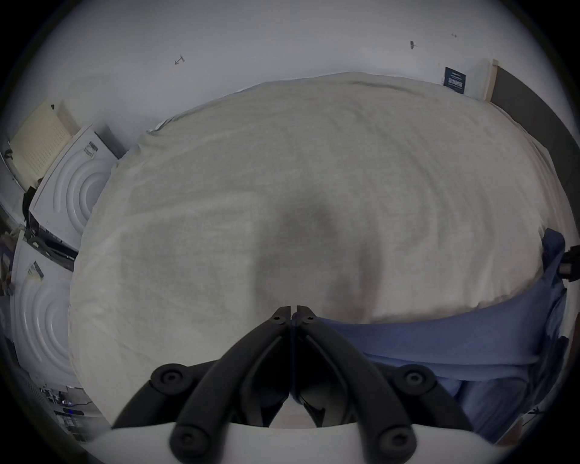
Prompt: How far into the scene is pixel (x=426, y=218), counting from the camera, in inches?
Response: It's about 5.5 inches away.

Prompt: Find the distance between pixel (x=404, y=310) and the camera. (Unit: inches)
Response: Depth: 4.4 inches.

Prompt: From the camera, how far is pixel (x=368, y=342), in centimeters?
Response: Pixel (x=368, y=342) sits about 10.7 centimeters away.

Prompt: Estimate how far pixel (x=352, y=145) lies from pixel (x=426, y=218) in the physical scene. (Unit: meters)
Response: Looks like 0.134 meters.

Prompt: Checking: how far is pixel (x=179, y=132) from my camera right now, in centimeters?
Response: That's 38.1 centimeters.

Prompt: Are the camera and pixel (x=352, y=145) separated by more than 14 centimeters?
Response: yes

